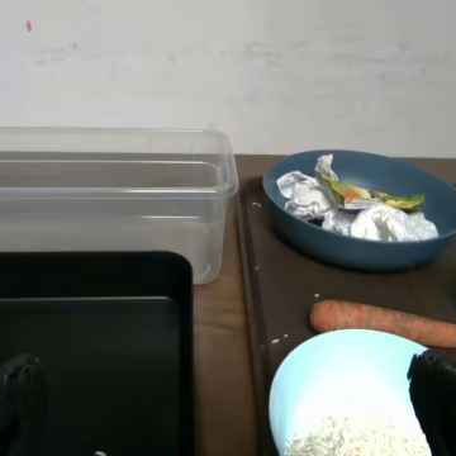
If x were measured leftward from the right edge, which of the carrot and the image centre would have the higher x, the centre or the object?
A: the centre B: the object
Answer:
A
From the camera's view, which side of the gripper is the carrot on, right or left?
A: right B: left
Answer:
A
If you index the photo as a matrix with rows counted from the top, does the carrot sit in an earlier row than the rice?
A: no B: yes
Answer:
B
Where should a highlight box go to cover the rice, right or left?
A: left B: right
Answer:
B
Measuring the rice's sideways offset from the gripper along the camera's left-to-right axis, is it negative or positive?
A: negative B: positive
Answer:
B
